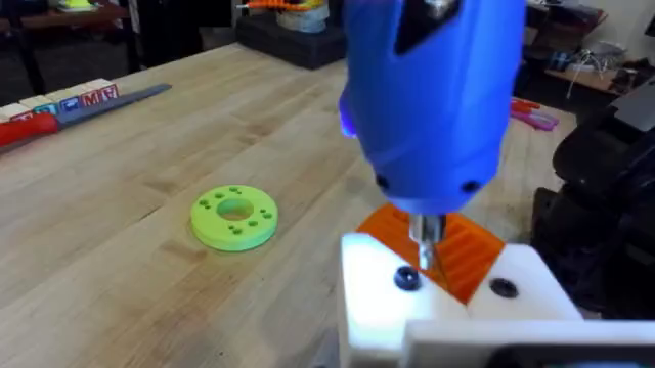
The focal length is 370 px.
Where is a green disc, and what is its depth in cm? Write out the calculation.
Pixel: (235, 210)
Opposite edges: (190, 218), (276, 218)
Size in pixels = 276 - 190 = 86 px
Actual size ≈ 8.6 cm
Distance from the camera = focal length × actual size / size in pixels = 370 × 8.6 / 86 = 37.0 cm
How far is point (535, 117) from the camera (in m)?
0.739
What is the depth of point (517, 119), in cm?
74.7
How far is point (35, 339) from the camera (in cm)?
27.6
